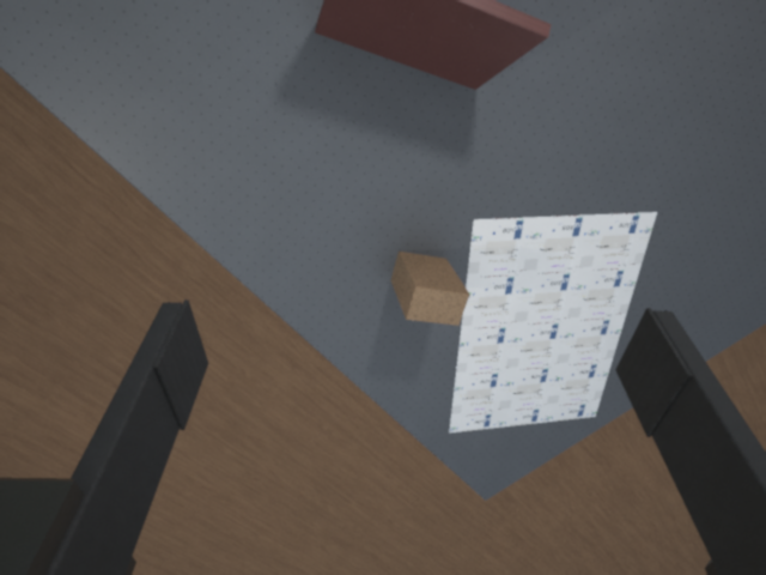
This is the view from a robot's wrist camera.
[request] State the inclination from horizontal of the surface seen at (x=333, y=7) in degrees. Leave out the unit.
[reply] 65
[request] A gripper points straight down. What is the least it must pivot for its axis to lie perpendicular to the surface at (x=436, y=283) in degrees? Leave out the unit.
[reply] 90
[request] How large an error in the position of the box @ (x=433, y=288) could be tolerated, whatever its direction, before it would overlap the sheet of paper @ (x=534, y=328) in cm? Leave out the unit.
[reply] 2.6
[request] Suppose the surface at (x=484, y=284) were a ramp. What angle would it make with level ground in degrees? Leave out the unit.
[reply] 0
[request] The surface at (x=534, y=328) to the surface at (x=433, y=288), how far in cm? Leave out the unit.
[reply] 20.1
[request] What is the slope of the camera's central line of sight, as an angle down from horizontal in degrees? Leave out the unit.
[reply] 60
